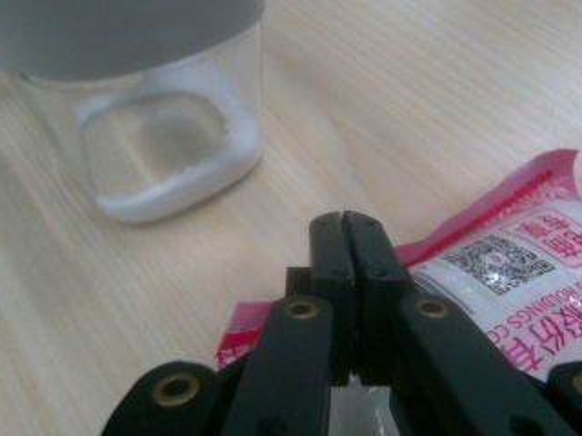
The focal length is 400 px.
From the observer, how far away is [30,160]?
0.16 metres

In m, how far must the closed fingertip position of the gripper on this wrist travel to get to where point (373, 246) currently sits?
0.02

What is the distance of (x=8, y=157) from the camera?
0.16 m

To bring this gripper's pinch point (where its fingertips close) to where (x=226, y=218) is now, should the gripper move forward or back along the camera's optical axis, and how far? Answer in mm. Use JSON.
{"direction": "forward", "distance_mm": 45}

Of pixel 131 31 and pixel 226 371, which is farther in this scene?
pixel 131 31

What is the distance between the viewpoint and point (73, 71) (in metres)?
0.09

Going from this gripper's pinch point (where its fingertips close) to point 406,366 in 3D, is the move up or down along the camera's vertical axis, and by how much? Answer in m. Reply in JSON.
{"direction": "down", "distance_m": 0.019}

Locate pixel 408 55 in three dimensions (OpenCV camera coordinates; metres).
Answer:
(0.068, -0.094, 0.226)

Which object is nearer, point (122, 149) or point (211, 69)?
point (122, 149)

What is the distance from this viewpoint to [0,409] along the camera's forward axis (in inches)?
4.59

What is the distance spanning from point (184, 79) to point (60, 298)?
11.5 centimetres

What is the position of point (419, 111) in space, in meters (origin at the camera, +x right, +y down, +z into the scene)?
(0.066, -0.055, 0.201)

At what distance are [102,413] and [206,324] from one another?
0.126 feet

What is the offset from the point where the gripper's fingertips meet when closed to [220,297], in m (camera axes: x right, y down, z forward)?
(-0.037, 0.021, 0.027)

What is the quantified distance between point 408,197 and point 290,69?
9.5 cm

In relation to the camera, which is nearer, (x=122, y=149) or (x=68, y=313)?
(x=68, y=313)

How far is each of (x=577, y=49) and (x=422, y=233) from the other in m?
0.19

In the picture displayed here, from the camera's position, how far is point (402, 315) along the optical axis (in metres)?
0.07

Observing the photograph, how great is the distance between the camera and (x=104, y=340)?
0.13m

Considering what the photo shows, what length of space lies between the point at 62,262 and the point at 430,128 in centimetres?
17.0

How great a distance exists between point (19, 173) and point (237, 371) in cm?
14.5

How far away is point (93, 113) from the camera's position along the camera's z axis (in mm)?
177

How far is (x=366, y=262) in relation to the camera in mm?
82

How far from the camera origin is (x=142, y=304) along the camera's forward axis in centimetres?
13.6

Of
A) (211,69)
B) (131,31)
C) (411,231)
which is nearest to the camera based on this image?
(131,31)

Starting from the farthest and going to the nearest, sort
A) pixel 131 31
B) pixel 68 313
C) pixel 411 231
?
pixel 411 231 → pixel 68 313 → pixel 131 31

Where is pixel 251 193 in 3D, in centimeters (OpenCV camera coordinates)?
(-1.6, -1.0, 16.4)
